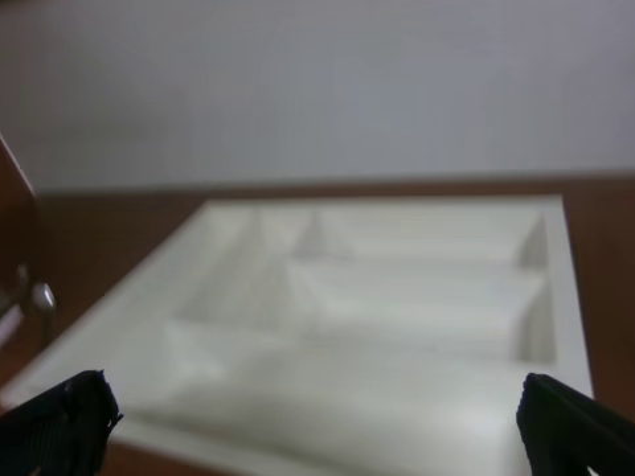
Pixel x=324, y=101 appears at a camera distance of 639 mm.
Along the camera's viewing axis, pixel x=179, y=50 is 674 mm out.
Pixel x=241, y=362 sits 376 mm from the camera.
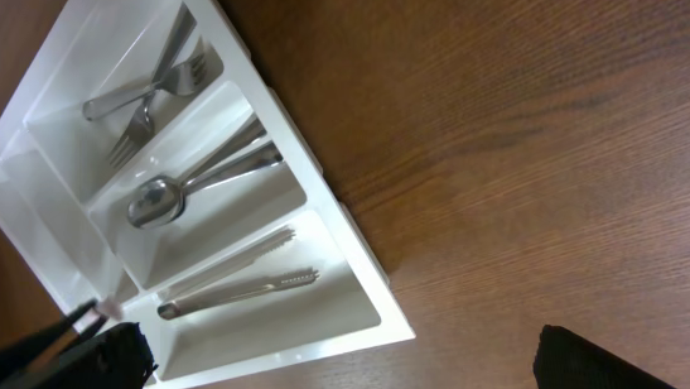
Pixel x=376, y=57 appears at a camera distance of 272 mm.
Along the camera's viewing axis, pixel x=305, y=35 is 286 mm out.
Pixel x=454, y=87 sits 260 mm from the camera.
